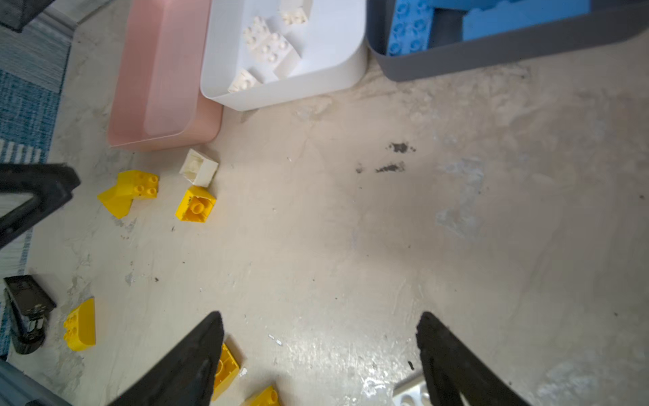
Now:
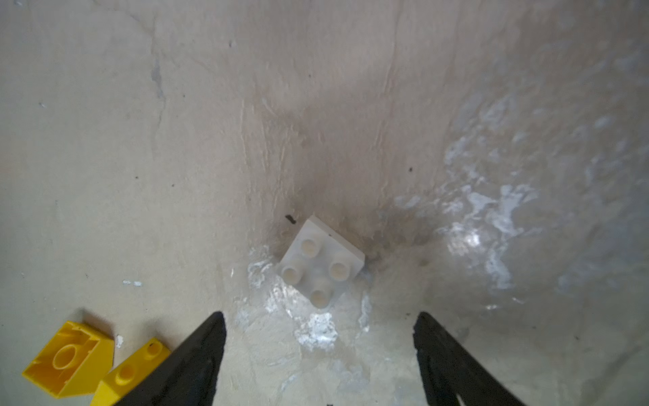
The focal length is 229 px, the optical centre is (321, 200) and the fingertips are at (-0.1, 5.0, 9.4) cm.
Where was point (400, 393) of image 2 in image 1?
out of view
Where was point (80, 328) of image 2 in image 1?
[228, 350]
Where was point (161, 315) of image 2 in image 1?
[285, 373]
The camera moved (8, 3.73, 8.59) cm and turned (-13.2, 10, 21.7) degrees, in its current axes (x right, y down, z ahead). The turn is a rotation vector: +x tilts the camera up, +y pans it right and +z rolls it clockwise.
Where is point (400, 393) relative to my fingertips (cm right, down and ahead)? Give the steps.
In image 1: out of view, so can't triangulate
Estimated depth ≈ 11.6 cm
Right of the camera ≈ 4.1 cm
Down from the camera ≈ 9.2 cm
From the fingertips = (right, down, depth) - fingertips = (4.1, 9.2, 11.6) - (-0.1, 5.0, 9.4) = (4.2, 4.2, 2.2) cm
Would the fingertips close on that exact spot? no
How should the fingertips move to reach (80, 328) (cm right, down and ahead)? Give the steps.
In image 1: (228, 350)
Lens distortion: small
Corrected for the turn = (228, 350) rotated by (13.2, -10, -21.7) degrees = (245, 319)
Shift in x = 245 - 80 = 165 px
Pixels from centre = 245 - 321 = -76 px
Depth = (focal length · move right - pixels from centre · move ahead) / shift = (229 · 8 - (-76) · 8.59) / 165 = (1832 - (-652.84)) / 165 = 2484.84 / 165 = 15.1 cm
Right of the camera ≈ -16.0 cm
Down from the camera ≈ 8.0 cm
From the fingertips = (right, down, depth) - fingertips = (-16.0, 8.0, 15.1) - (-0.1, 5.0, 9.4) = (-15.9, 3.0, 5.7) cm
Would the fingertips close on that exact spot? no
